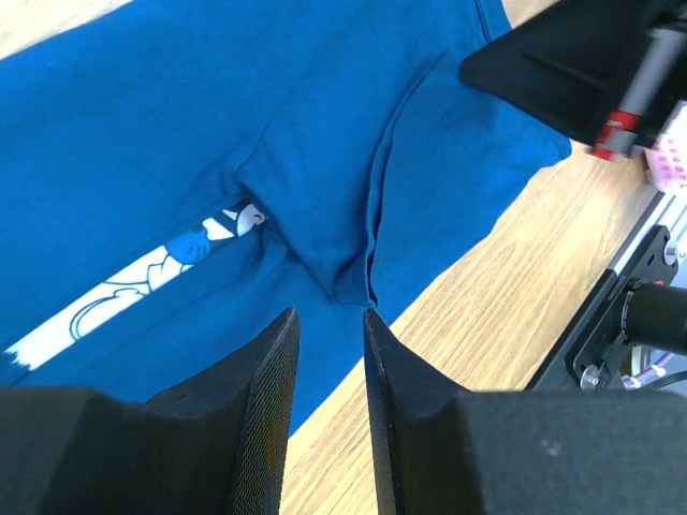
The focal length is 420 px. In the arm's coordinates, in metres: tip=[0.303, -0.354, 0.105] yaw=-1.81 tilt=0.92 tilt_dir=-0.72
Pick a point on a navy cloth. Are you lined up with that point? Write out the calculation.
Navy cloth: at (163, 113)
Where the gripper would land if lowered vertically: (258, 288)
Offset right in the picture ≈ -0.043 m
Offset up in the picture ≈ 0.080 m
Picture right, in the arm's axes = (cos(yaw), sin(yaw)) = (cos(-1.81), sin(-1.81)) = (-0.237, -0.972)
Picture up, in the arm's axes = (-sin(yaw), cos(yaw)) = (0.972, -0.237)
Move = offset right * picture right + offset up * picture up = -0.043 * (-0.237, -0.972) + 0.080 * (0.972, -0.237) = (0.088, 0.023) m
Target = tip + move = (0.303, -0.354) + (0.088, 0.023) = (0.391, -0.331) m
Distance to move = sqrt(0.088^2 + 0.023^2) = 0.091 m
Lined up (within 0.02 m)? 0.091 >= 0.02, so no
